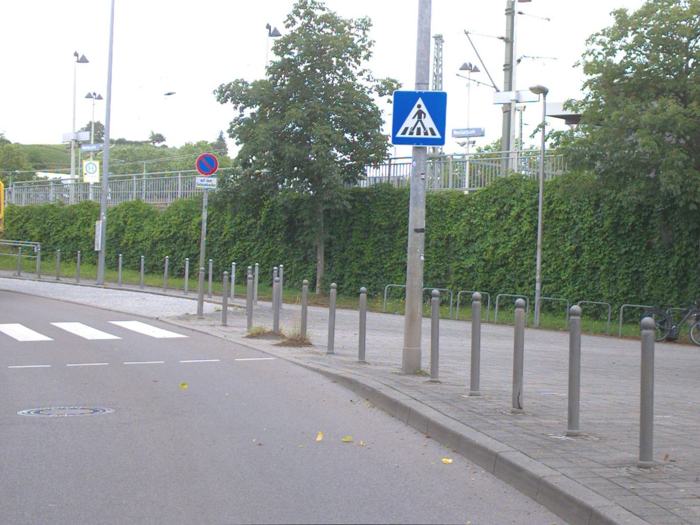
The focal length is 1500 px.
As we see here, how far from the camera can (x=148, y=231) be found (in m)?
52.6

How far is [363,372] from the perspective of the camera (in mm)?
16583

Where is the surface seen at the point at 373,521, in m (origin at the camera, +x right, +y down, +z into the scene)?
(0.13, 1.41, 8.20)

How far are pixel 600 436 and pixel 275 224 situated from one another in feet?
125

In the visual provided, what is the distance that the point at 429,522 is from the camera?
8329 millimetres

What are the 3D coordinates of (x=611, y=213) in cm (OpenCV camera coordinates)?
(705, -132, 4046)

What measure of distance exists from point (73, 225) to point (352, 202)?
1579 centimetres

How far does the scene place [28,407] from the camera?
549 inches

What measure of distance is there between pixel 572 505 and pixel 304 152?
34997 millimetres

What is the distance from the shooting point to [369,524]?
323 inches

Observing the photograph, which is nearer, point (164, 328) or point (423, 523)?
point (423, 523)

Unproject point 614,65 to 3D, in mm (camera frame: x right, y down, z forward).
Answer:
(6413, -4734, 36365)

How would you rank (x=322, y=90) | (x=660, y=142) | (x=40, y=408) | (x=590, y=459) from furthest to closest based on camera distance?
(x=322, y=90) > (x=660, y=142) > (x=40, y=408) > (x=590, y=459)

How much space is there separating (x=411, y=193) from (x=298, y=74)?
5086 millimetres

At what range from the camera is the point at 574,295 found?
4119 cm

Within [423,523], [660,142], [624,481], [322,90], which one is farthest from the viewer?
[322,90]

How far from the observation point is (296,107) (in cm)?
4422

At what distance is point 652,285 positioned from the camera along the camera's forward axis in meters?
39.7

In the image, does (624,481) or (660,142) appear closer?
(624,481)

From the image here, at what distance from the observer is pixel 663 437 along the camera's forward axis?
10901 millimetres

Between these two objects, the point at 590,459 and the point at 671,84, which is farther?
the point at 671,84

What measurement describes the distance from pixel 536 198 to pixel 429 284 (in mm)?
4436

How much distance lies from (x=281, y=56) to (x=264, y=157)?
5.87 m
